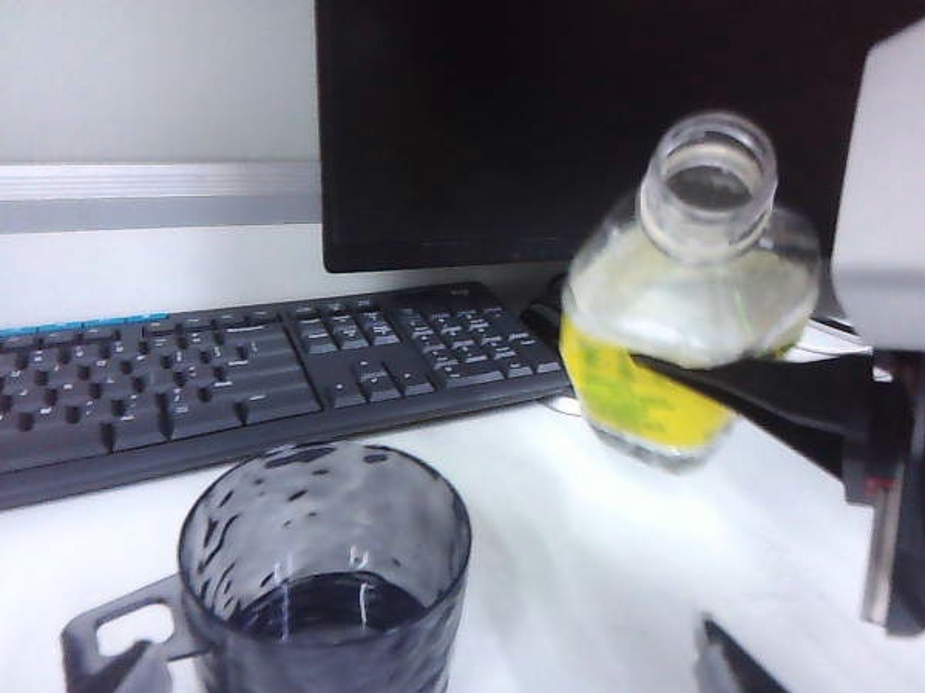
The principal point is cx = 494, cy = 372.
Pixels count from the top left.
Where would the cup be in the camera's coordinate system (x right, y down, z forward)? Give x, y, z in mm.
=> [-60, 75, 237]
If the gripper's fingertips are the origin and the axes are the camera's (x right, y down, z forward), what are the bottle's coordinates in mm?
=> [66, -65, 105]
